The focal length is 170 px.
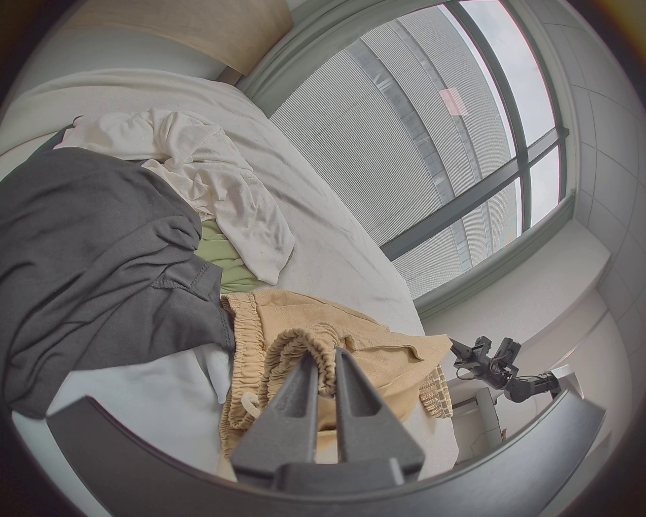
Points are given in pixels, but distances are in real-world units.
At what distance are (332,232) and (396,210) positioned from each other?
3.180ft

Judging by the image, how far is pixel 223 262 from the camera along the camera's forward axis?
181 millimetres

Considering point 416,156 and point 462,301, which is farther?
point 462,301

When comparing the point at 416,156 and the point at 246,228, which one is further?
the point at 416,156

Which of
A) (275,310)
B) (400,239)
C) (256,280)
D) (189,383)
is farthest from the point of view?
(400,239)

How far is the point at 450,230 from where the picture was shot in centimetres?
133.1

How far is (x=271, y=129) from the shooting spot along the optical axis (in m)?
0.675

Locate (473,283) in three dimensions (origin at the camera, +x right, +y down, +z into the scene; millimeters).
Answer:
(1607, 263, 1497)

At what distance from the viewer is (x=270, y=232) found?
0.260 m

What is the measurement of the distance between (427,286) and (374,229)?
957 millimetres

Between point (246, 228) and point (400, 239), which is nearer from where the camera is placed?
point (246, 228)

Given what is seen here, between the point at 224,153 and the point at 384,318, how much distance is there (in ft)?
1.905

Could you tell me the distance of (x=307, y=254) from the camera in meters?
0.359

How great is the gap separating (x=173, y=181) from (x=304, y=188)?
46.1 centimetres

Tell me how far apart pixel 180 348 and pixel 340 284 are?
344 millimetres

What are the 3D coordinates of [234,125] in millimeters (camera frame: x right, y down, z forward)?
(-251, -378, 383)

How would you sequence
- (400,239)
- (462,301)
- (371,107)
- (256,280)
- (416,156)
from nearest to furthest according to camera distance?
(256,280) → (371,107) → (416,156) → (400,239) → (462,301)

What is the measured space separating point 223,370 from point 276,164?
52.0cm

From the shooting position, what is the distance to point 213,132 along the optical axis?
17.7cm

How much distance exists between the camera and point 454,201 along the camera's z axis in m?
1.205

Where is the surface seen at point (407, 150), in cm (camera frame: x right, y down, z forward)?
(57.9, -74.2, 99.6)

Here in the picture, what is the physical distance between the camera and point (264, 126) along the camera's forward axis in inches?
24.35

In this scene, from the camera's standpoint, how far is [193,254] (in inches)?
5.83
